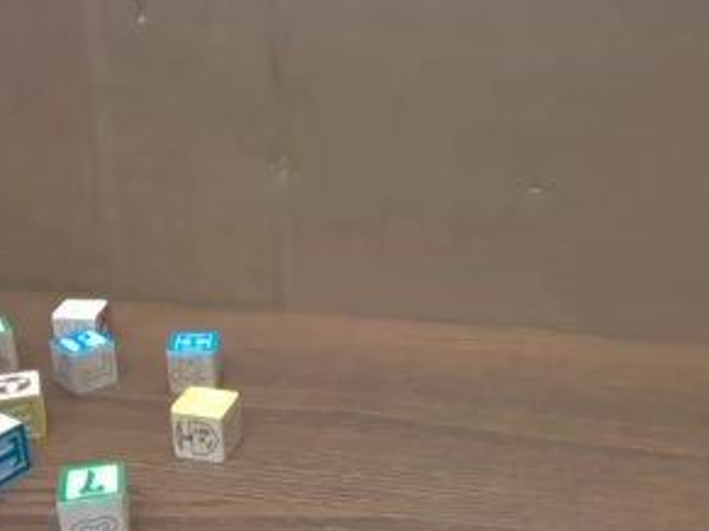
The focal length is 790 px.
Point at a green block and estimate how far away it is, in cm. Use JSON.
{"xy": [91, 507], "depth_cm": 36.8}
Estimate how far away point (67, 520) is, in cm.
36.8
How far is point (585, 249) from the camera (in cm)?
60.3
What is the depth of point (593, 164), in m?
0.575
